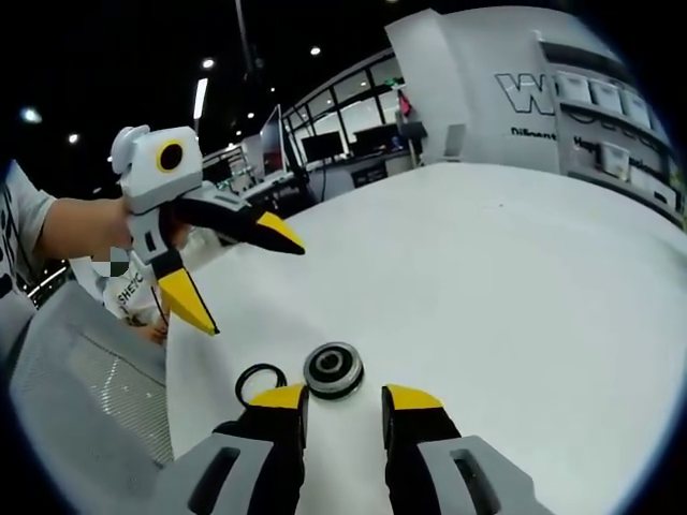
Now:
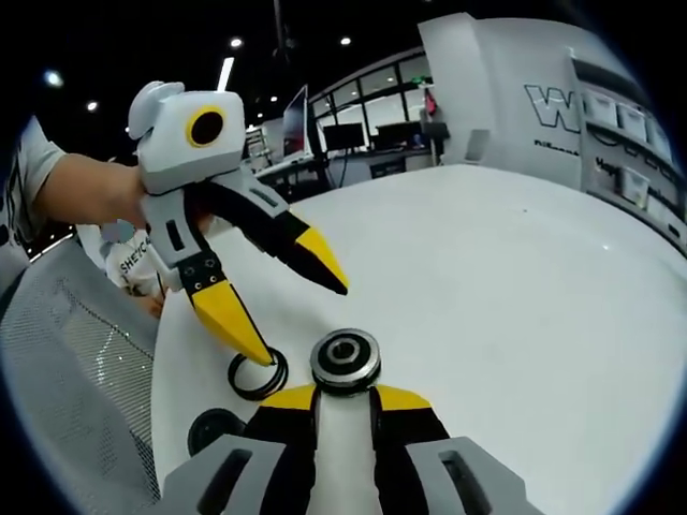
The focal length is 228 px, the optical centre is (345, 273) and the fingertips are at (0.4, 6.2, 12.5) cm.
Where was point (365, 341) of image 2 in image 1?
[347, 352]
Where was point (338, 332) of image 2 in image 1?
[325, 346]
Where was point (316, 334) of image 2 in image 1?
[307, 349]
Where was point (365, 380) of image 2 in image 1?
[349, 385]
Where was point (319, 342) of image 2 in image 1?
[309, 356]
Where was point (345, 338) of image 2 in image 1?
[330, 351]
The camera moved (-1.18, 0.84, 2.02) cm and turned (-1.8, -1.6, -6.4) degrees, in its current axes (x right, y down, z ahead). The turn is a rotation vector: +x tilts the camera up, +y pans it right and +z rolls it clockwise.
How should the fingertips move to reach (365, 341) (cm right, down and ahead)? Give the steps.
Match in image 1: (347, 352)
Lens distortion: too large to triangulate
Estimated depth ≈ 13.2 cm
Right of the camera ≈ 1.2 cm
Down from the camera ≈ 4.1 cm
From the fingertips = (right, down, depth) - fingertips = (1.2, 4.1, 13.2) - (0.4, 6.2, 12.5) = (0.8, -2.1, 0.7) cm
Between the fingers? no
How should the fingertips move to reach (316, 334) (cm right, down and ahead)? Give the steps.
Match in image 1: (307, 349)
Lens distortion: too large to triangulate
Estimated depth ≈ 16.9 cm
Right of the camera = (x - centre x) × depth / focal length = (316 - 345) × 16.9 / 228 = -2.1 cm
Down from the camera = (y - centre y) × depth / focal length = (334 - 273) × 16.9 / 228 = 4.5 cm
From the fingertips = (right, down, depth) - fingertips = (-2.1, 4.5, 16.9) - (0.4, 6.2, 12.5) = (-2.5, -1.7, 4.4) cm
Between the fingers? no
